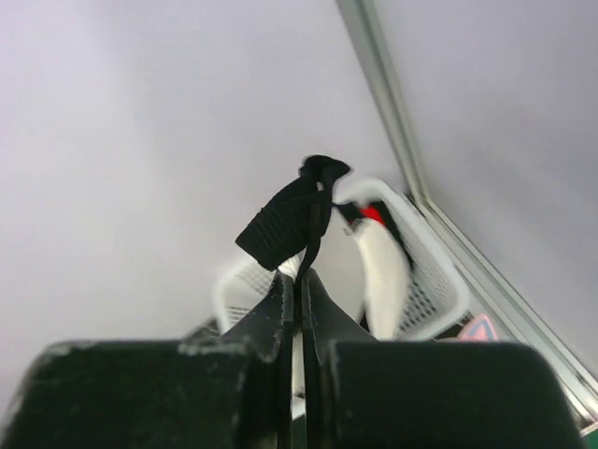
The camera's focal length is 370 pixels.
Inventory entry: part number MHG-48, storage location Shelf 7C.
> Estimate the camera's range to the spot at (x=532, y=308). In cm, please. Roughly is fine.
54 centimeters.
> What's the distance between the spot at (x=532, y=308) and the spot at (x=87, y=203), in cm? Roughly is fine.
Around 63 centimeters, point to point.
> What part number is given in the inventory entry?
The part number given is MHG-48.
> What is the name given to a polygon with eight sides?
An octagon
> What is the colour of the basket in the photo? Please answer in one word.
White
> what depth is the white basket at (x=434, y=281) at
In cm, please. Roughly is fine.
That's 53 centimeters.
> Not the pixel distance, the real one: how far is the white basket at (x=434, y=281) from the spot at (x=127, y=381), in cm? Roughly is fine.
54 centimeters or so.
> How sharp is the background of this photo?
The background is somewhat blurred and lacks fine detail.
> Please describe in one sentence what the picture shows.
A dark gripper at the bottom of the view is in front of a piece of black material, with a white basket holding several items behind it and pale surfaces around it.
